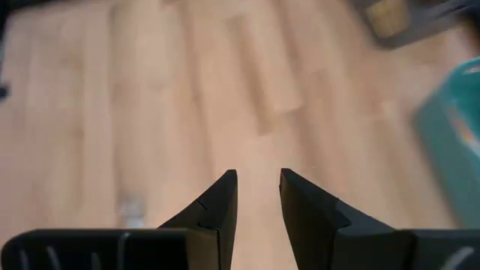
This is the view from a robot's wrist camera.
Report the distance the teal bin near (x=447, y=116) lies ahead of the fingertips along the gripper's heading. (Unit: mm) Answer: It's 129 millimeters.
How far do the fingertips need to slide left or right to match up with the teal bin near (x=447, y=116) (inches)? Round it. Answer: About 8 inches to the right, I think.
